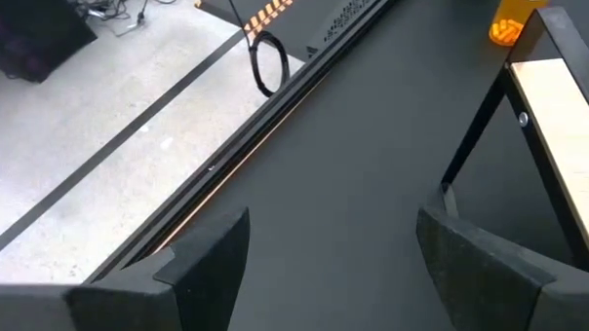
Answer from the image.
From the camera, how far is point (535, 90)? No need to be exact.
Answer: 16 centimeters
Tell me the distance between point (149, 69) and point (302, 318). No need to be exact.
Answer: 175 centimeters
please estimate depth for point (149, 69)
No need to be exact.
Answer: 169 centimeters
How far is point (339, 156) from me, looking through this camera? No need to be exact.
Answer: 33 centimeters
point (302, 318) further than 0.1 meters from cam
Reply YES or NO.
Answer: YES
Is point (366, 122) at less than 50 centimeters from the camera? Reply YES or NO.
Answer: YES
